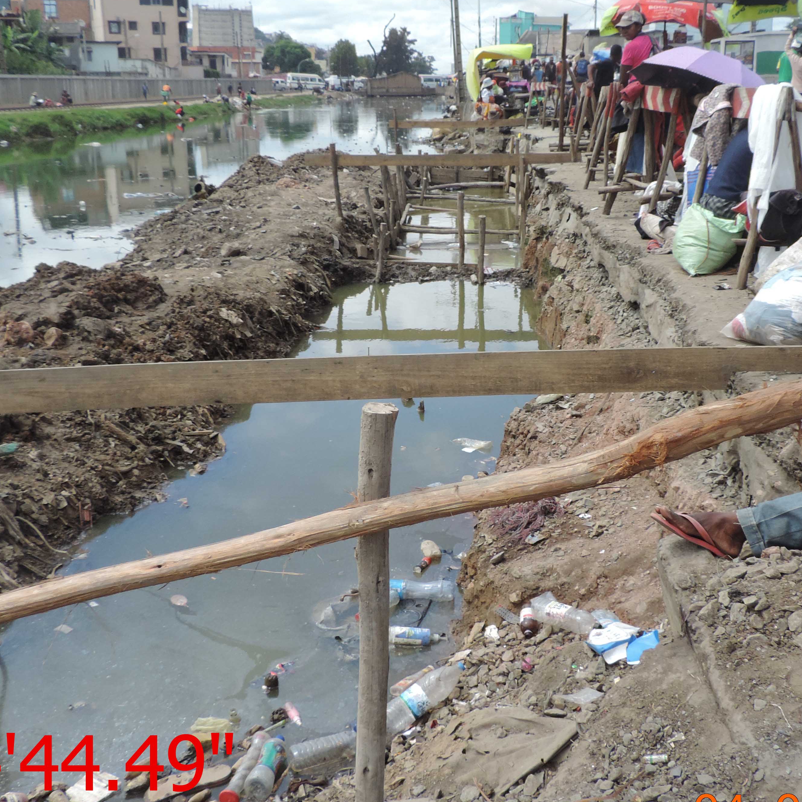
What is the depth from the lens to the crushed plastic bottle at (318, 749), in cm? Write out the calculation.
Edge pixels: (289, 764), (355, 746)
Physical span across the view ~ 31.5 cm
Span in pixels = sqrt((355 - 289)**2 + (764 - 746)**2) = 68 px
Focal length ~ 830 px
Distance from the camera = focal length * physical span / span in pixels = 830 * 31.5 / 68 = 384.5 cm
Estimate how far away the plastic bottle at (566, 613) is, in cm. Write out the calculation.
Edge pixels: (530, 600), (590, 631)
Physical span across the view ~ 33.0 cm
Span in pixels = sqrt((590 - 530)**2 + (631 - 600)**2) = 68 px
Distance from the camera = focal length * physical span / span in pixels = 830 * 33.0 / 68 = 402.8 cm
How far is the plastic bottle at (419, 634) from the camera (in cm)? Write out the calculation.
Edge pixels: (388, 635), (443, 638)
Physical span across the view ~ 31.3 cm
Span in pixels = sqrt((443 - 388)**2 + (638 - 635)**2) = 55 px
Distance from the camera = focal length * physical span / span in pixels = 830 * 31.3 / 55 = 472.3 cm
